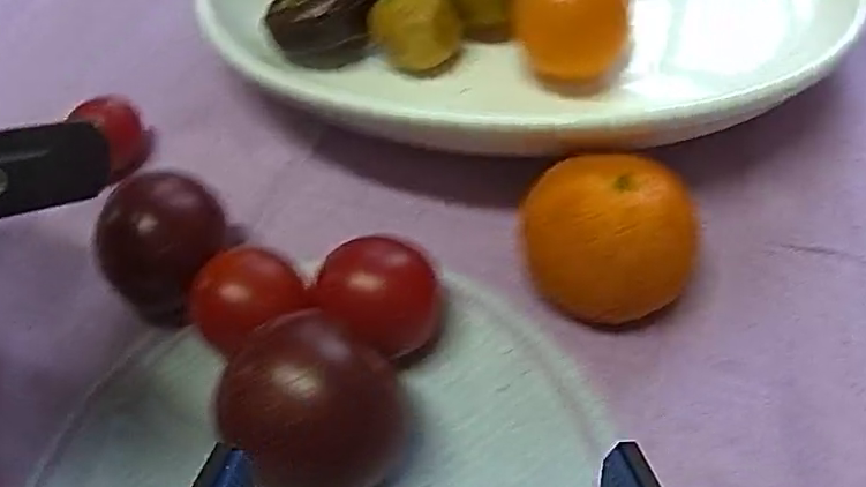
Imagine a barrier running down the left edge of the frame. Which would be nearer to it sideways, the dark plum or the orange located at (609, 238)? The dark plum
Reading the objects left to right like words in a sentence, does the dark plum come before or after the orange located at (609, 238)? Before
